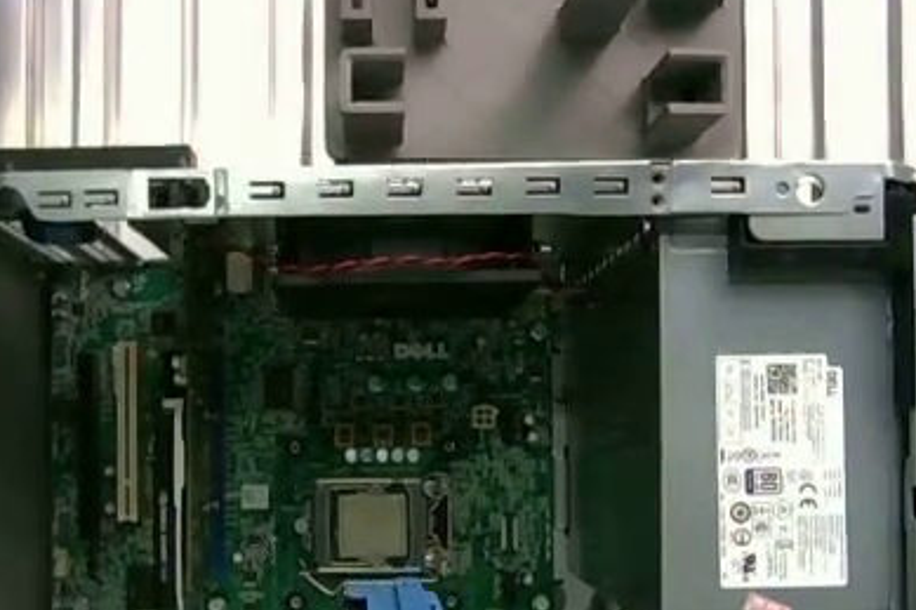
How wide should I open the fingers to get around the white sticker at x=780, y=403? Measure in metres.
0.042 meters

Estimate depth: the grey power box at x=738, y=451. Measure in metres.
0.309 meters

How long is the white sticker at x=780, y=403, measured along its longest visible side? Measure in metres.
0.077 meters

